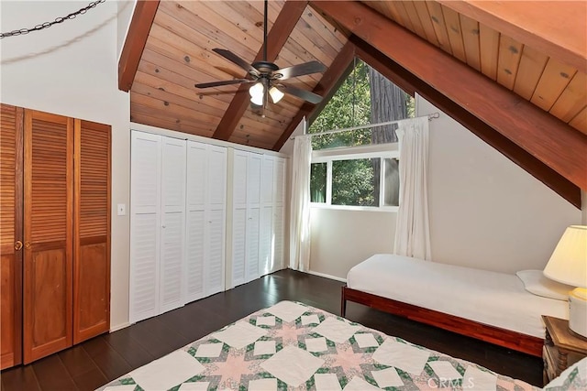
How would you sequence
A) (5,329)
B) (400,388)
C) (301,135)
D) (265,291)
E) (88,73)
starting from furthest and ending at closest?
(301,135) > (265,291) > (88,73) > (5,329) > (400,388)

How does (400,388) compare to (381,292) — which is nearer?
(400,388)

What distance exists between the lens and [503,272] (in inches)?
121

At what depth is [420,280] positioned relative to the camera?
102 inches

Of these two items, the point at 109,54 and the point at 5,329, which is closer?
the point at 5,329

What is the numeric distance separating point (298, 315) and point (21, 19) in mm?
3083

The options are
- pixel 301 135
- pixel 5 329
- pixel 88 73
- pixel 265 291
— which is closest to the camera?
pixel 5 329

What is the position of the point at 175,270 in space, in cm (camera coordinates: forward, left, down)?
(322, 140, 89)

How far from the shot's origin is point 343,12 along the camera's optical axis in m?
2.53

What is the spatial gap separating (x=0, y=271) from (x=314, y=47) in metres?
3.91

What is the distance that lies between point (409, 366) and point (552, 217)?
2.70 m

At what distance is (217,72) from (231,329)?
283cm

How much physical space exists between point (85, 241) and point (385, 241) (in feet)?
11.7

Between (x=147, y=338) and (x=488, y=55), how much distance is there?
135 inches

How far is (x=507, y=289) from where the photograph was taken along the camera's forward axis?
2.34 m

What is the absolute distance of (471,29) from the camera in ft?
4.69

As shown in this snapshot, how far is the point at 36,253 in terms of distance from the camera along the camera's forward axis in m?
2.15

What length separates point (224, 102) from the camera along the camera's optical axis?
3.62m

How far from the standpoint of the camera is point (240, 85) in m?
3.48

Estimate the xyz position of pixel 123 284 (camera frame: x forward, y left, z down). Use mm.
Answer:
(2750, 1730, 905)

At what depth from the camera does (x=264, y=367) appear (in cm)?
129

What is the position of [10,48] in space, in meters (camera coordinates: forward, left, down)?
(2.05, 2.15, -1.12)

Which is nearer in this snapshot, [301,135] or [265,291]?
[265,291]
